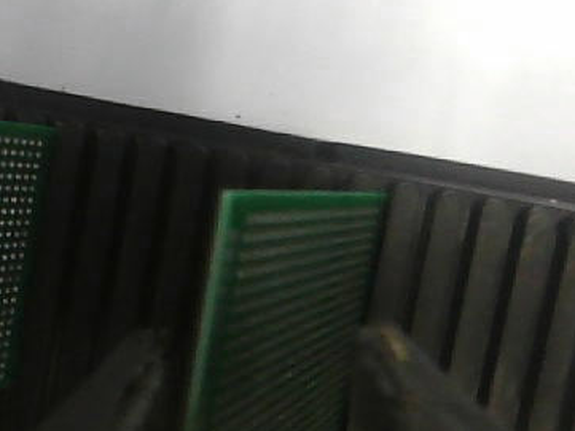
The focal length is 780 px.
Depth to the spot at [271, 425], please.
0.13m
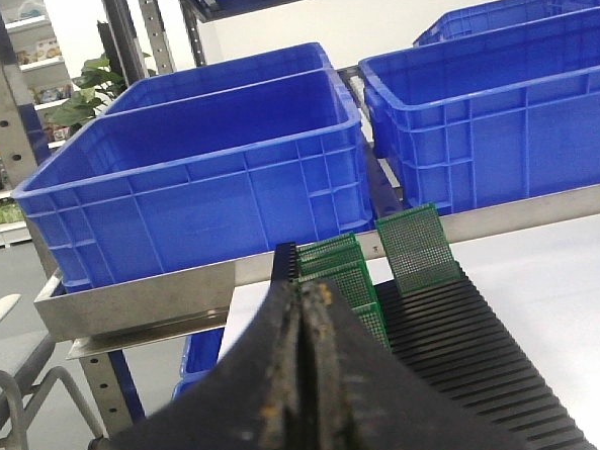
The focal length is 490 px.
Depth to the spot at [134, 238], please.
0.61m
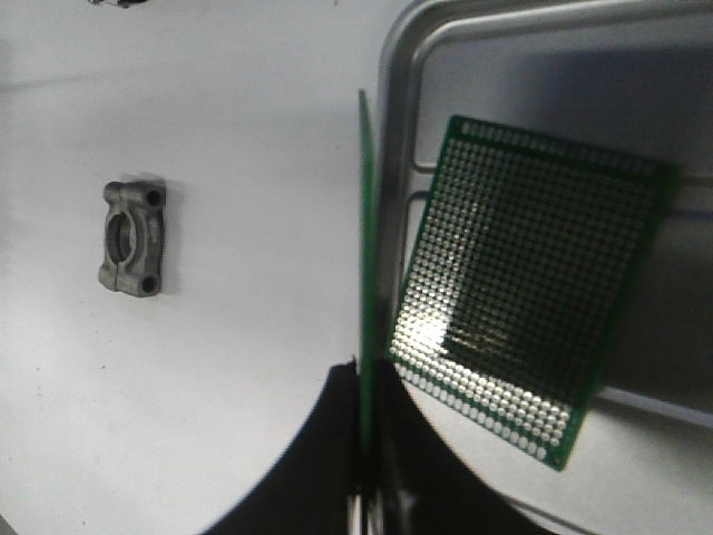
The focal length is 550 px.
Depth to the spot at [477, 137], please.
0.15m
